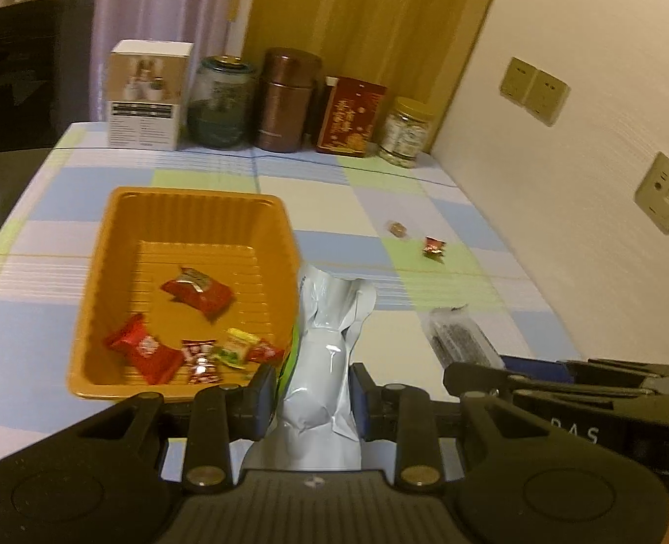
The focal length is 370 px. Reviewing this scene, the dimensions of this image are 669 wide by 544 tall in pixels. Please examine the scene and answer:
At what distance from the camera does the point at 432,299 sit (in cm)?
49.1

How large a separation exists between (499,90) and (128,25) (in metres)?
1.39

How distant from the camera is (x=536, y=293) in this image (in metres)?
0.59

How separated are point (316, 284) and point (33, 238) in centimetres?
42.5

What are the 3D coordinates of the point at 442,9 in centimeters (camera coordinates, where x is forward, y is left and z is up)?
(62.9, -24.7, 57.7)

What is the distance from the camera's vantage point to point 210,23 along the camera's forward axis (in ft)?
3.80

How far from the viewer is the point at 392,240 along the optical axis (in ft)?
1.86

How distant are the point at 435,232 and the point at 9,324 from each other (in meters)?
0.64

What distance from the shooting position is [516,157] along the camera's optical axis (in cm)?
64.1

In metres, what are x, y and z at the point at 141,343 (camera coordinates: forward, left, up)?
(0.285, 0.169, -0.062)

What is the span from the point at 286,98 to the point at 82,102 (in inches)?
24.03

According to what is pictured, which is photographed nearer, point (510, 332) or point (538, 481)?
point (538, 481)

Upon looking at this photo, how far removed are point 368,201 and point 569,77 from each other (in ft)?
1.50

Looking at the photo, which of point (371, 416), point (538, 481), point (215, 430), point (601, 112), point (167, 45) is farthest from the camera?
point (167, 45)

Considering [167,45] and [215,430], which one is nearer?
[215,430]

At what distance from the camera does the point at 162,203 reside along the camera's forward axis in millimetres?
400

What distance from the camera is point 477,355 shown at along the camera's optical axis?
7.74 inches

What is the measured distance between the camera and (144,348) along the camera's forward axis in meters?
0.28

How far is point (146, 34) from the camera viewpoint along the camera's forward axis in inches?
44.12

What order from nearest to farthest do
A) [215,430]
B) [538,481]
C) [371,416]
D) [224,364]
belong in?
[538,481] < [215,430] < [371,416] < [224,364]

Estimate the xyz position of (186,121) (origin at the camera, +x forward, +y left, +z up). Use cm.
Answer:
(61.2, 27.5, 28.6)

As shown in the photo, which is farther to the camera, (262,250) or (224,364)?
(262,250)

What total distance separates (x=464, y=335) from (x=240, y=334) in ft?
0.75
